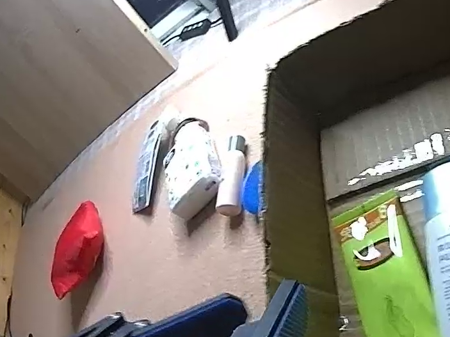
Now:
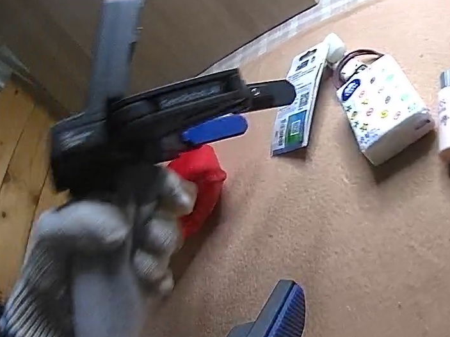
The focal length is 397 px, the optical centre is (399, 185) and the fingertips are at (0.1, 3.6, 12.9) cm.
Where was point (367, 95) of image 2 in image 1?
[175, 164]
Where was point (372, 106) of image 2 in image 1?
[177, 173]
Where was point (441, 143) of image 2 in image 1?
[218, 202]
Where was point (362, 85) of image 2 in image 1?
[175, 154]
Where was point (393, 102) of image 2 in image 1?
[189, 169]
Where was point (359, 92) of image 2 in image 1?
[172, 161]
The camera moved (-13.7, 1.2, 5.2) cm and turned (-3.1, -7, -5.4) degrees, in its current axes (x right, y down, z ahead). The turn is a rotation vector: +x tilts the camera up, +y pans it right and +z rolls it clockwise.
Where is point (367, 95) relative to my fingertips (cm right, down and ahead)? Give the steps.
In image 1: (175, 164)
Lens distortion: too large to triangulate
Estimated depth ≈ 29.2 cm
Right of the camera ≈ -2.4 cm
Down from the camera ≈ -6.8 cm
Offset = (right, down, depth) - fingertips = (-2.4, -6.8, 29.2) - (0.1, 3.6, 12.9) = (-2.5, -10.4, 16.3) cm
If I closed now, would that point be between the fingertips? no
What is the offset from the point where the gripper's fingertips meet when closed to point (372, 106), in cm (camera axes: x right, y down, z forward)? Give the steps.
In image 1: (177, 173)
Lens distortion: too large to triangulate
Estimated depth ≈ 28.4 cm
Right of the camera ≈ -1.9 cm
Down from the camera ≈ -5.8 cm
Offset = (right, down, depth) - fingertips = (-1.9, -5.8, 28.4) - (0.1, 3.6, 12.9) = (-2.0, -9.4, 15.5) cm
If I closed now, would that point be between the fingertips? no
